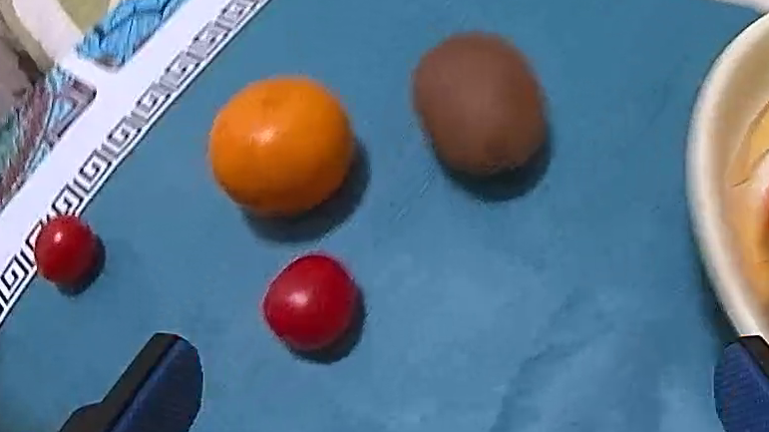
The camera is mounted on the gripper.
Operator: What's the distance from my viewpoint to the bowl?
1: 66 cm 2: 22 cm 3: 12 cm 4: 38 cm
Robot: 2: 22 cm
Operator: How much is the width of the big orange @ 282,139?
1: 6 cm 2: 3 cm
Robot: 1: 6 cm
Operator: Please report the distance between the lens and the big orange @ 282,139.
1: 22 cm 2: 12 cm 3: 4 cm 4: 7 cm
Robot: 1: 22 cm
Operator: How far is the big orange @ 282,139 from the bowl @ 753,125?
1: 39 cm 2: 86 cm 3: 18 cm
Robot: 3: 18 cm
